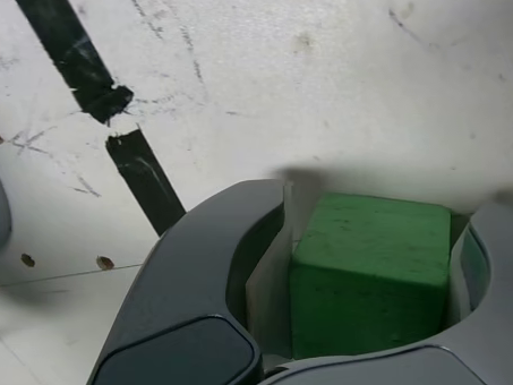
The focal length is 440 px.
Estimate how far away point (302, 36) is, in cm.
11.7
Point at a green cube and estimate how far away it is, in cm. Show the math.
Pixel: (370, 267)
Endpoints: (290, 274), (448, 279)
Size in the image = √((448 − 290)² + (279 − 274)²) = 158 px
Actual size ≈ 3.8 cm
Depth = focal length × actual size ÷ size in the image = 440 × 3.8 ÷ 158 = 10.6 cm
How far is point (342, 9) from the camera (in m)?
0.11
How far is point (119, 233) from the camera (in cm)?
18.6
